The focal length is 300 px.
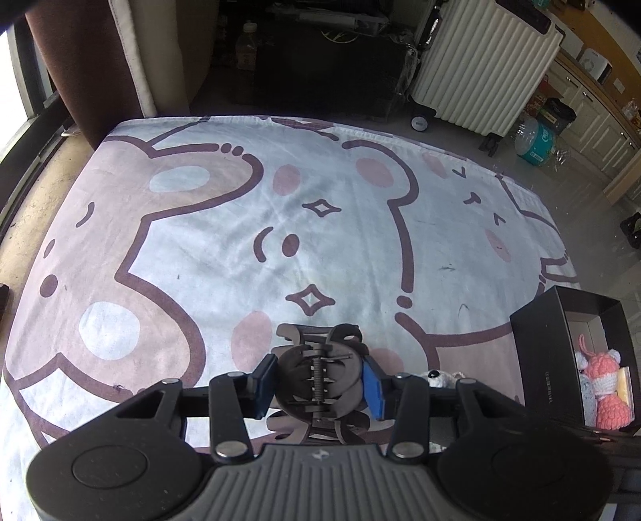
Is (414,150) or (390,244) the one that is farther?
(414,150)

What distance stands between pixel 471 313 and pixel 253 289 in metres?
0.205

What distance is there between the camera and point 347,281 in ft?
0.833

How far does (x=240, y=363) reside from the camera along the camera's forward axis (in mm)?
205

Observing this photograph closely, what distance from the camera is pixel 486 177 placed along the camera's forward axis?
1.252ft

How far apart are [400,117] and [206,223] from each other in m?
0.760

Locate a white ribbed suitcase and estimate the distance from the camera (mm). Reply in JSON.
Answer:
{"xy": [481, 68], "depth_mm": 547}

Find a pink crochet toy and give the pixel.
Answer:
[605, 385]

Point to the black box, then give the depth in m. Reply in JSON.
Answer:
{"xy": [537, 361], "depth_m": 0.227}

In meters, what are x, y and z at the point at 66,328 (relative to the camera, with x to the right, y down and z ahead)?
(-0.217, 0.030, 0.188)

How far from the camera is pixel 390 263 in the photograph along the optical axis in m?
0.272

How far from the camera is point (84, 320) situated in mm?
194

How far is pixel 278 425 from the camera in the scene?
5.65 inches

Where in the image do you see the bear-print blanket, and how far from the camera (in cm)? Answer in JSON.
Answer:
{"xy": [192, 257], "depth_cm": 23.8}

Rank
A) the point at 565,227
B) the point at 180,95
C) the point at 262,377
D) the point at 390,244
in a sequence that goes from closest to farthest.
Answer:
1. the point at 262,377
2. the point at 390,244
3. the point at 180,95
4. the point at 565,227

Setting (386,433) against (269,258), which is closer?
(386,433)

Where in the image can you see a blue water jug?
(537, 140)

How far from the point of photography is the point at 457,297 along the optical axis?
0.271 metres

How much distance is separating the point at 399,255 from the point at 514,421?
0.230 metres

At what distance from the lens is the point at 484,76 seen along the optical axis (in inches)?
22.34

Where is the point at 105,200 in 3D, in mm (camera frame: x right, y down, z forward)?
(-231, -100, 251)

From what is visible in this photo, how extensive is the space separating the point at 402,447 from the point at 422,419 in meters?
0.015
